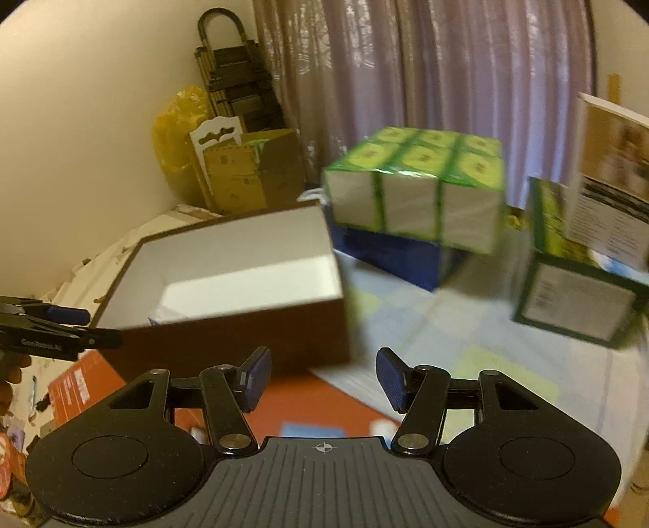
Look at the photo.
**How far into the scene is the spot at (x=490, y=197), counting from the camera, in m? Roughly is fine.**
0.31

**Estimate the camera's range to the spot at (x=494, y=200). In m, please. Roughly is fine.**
0.31

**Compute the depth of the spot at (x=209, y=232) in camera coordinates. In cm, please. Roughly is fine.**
50

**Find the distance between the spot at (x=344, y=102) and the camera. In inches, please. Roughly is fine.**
59

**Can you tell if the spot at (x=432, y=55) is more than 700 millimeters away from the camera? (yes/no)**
yes

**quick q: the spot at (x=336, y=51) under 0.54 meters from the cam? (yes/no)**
no

